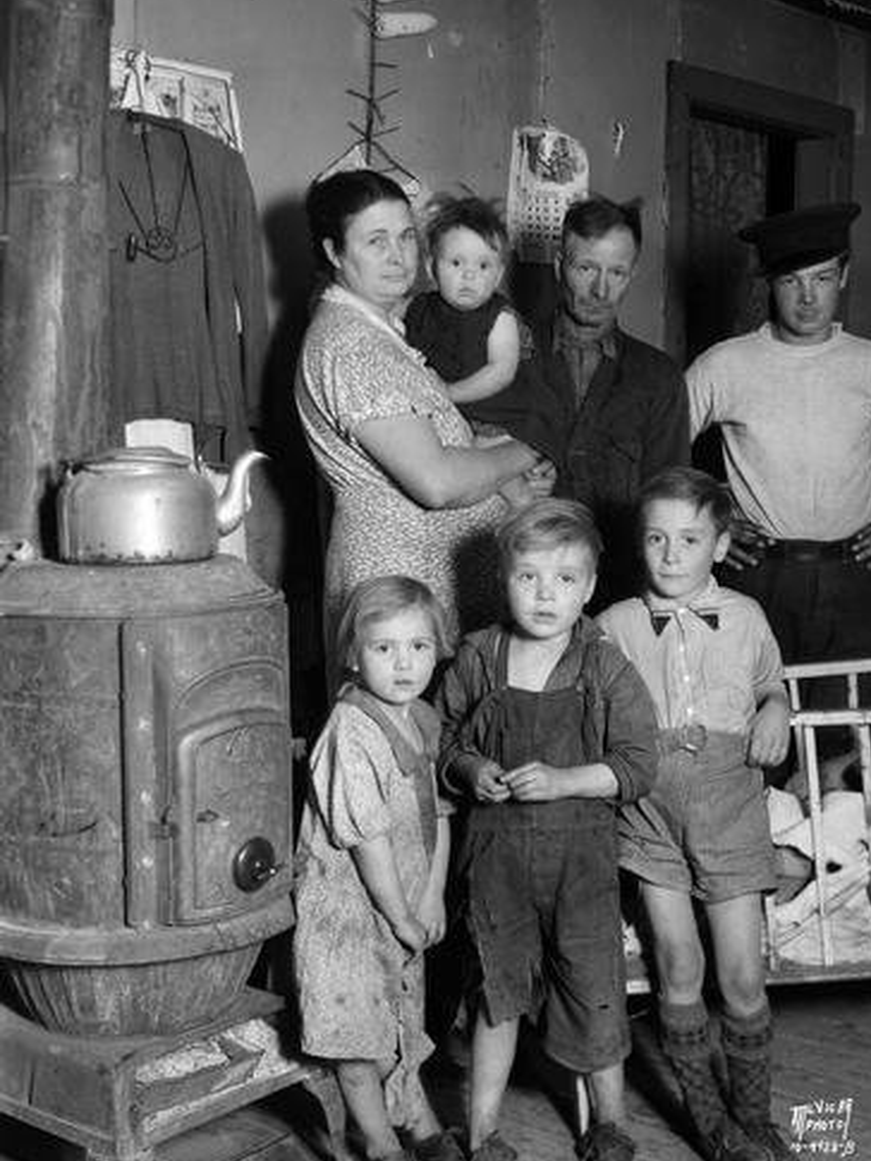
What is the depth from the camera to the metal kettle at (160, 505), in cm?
279.9
